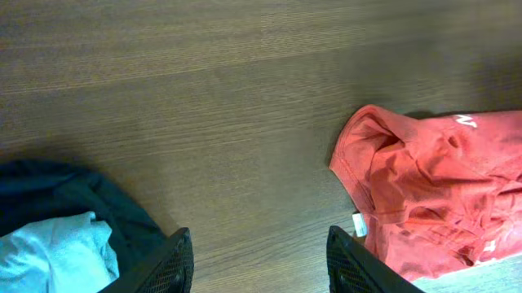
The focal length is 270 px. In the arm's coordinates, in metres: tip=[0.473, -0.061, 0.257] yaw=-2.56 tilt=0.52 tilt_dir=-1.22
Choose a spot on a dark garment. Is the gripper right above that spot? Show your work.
Dark garment: pixel (50, 190)
Where the gripper would land: (235, 182)
Gap right in the image ≈ -0.196 m
Gap up in the image ≈ -0.004 m
Image right, in the arm's axes = (cos(yaw), sin(yaw)) = (cos(-2.56), sin(-2.56)) = (-0.836, -0.549)
Image up, in the arm's axes = (-sin(yaw), cos(yaw)) = (0.549, -0.836)
Move = gap right × image right + gap up × image up = -0.196 × (-0.836, -0.549) + (-0.004) × (0.549, -0.836) = (0.162, 0.111) m
New position = tip + move = (0.473, -0.061) + (0.162, 0.111) = (0.635, 0.050) m
Distance to move = √(0.162² + 0.111²) = 0.196 m
Lined up (within 0.02 m)? 0.196 ≥ 0.02, so no
